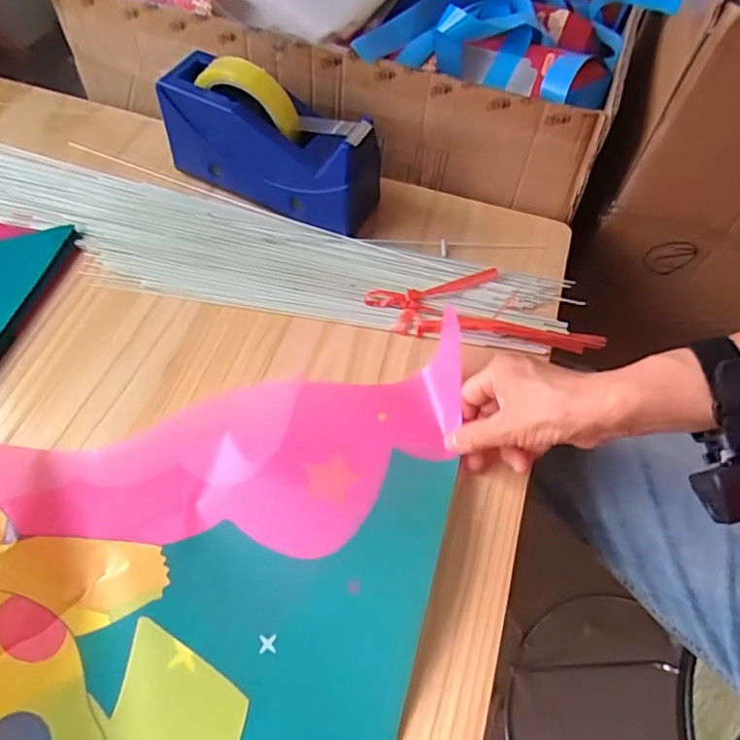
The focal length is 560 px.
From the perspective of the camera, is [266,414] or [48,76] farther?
[48,76]

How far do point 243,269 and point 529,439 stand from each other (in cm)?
29.9

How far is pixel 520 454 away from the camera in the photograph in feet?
1.29

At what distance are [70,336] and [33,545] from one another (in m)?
0.18

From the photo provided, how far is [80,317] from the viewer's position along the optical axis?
1.587ft

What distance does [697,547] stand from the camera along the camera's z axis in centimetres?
41.8

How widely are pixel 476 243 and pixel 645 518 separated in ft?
0.93

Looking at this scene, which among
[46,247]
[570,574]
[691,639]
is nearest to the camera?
[691,639]

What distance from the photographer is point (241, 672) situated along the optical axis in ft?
1.15

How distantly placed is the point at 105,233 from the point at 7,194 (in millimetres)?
118

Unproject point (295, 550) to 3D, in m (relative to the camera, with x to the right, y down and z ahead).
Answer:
(-0.051, 0.124, 0.385)

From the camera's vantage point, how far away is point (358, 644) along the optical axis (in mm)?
364

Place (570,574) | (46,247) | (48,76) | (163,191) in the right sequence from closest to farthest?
(46,247) < (163,191) < (570,574) < (48,76)

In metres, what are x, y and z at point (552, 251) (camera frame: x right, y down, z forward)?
(0.180, -0.118, 0.552)

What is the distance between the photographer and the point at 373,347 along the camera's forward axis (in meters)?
0.49

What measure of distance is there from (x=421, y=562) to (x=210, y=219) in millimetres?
371

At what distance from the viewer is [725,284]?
23.74 inches

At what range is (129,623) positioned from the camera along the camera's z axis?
0.36 m

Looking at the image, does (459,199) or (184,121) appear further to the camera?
(459,199)

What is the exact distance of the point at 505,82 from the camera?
587mm

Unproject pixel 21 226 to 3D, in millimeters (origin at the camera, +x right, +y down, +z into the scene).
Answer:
(-328, -135, 527)

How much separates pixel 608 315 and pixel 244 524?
19.25 inches

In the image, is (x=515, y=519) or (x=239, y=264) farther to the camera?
(x=239, y=264)
